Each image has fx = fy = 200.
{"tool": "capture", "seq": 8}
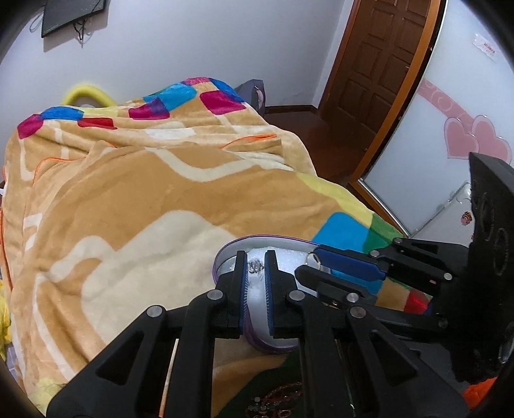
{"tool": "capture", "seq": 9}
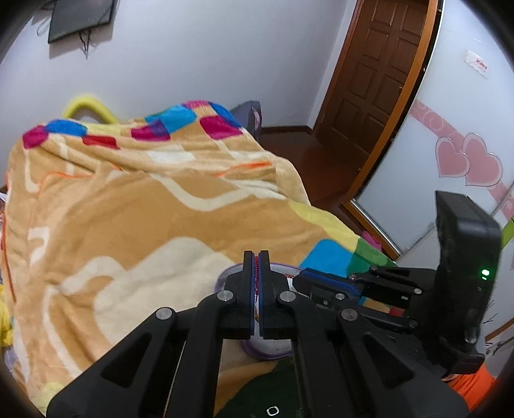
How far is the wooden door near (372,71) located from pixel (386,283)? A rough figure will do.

Approximately 1865 mm.

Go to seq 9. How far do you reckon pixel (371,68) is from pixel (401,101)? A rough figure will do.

Approximately 883 mm.

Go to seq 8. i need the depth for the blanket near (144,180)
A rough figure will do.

Approximately 194 mm.

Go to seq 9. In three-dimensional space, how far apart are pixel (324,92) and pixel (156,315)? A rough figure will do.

Approximately 2162 mm.

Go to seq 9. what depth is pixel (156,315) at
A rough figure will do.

Approximately 63 mm.

